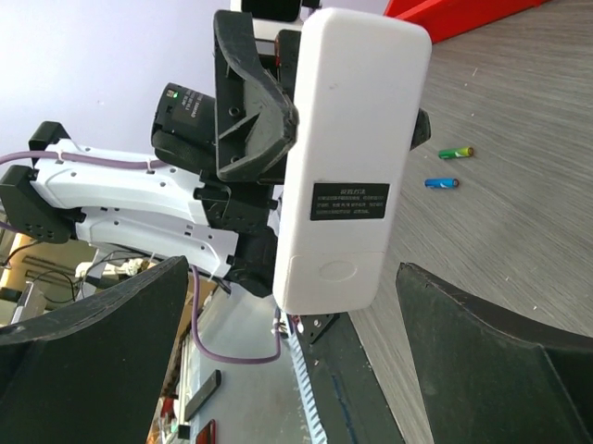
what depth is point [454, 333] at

~9.4 centimetres

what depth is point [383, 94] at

~14.3 centimetres

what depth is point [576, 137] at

~30.9 centimetres

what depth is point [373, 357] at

~41.1 centimetres

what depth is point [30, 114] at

~64.0 centimetres

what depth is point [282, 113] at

~14.3 centimetres

